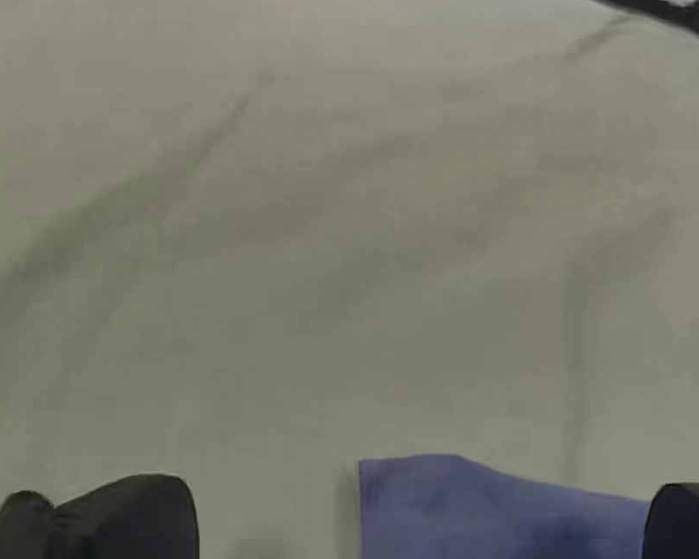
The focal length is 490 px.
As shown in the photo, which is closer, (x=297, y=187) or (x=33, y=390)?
(x=33, y=390)

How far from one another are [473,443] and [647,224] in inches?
6.14

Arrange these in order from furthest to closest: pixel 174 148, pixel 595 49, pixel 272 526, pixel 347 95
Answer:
pixel 595 49
pixel 347 95
pixel 174 148
pixel 272 526

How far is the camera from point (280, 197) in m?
0.205

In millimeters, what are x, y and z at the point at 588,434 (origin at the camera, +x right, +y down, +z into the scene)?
(72, 49, 136)

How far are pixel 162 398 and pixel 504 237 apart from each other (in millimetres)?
143

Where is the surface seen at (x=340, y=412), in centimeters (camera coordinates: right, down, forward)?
(-0.3, 3.8, 13.8)

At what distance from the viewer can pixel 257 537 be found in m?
0.112

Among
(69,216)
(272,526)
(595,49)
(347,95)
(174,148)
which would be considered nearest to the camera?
(272,526)

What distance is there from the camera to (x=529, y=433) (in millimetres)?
136

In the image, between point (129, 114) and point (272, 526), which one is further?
point (129, 114)

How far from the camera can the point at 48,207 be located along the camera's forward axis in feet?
0.632

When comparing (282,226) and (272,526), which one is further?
(282,226)

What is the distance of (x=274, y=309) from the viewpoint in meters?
0.163

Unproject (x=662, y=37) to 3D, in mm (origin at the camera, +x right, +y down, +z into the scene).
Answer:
(389, -312, 492)

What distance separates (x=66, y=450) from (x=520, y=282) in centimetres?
16.3

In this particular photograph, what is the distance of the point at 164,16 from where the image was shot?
0.369 m

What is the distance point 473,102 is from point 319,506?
24.9 centimetres

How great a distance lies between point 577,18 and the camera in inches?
18.77

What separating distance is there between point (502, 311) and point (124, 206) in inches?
6.17

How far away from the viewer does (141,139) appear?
0.232 metres

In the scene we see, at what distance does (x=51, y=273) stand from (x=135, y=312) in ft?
0.142

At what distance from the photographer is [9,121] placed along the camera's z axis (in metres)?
0.245
